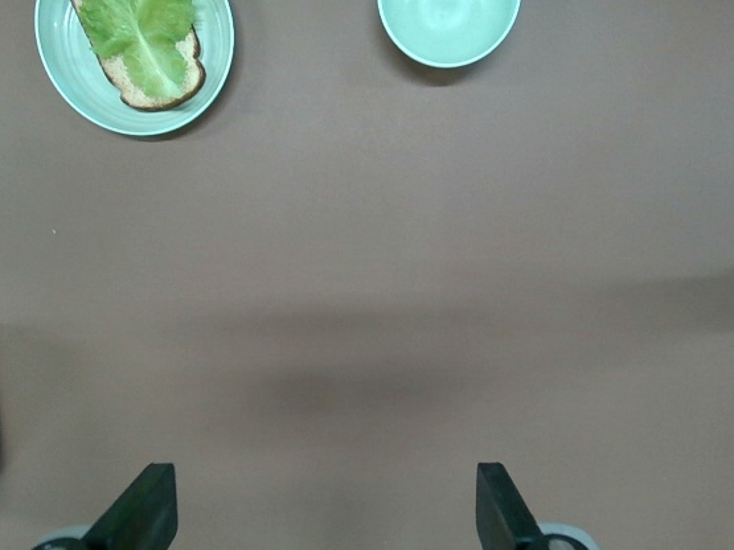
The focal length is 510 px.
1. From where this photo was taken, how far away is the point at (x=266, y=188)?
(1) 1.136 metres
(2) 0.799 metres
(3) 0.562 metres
(3) 0.562 metres
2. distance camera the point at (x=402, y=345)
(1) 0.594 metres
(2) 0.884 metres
(1) 0.594 metres
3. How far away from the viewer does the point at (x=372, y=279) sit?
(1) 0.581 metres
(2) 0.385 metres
(1) 0.581 metres
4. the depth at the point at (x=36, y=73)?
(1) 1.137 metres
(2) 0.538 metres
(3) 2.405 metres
(2) 0.538 metres
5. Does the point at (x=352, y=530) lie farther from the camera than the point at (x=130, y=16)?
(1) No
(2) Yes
(2) Yes
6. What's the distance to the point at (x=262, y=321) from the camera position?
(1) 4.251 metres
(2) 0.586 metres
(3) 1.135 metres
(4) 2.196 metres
(2) 0.586 metres
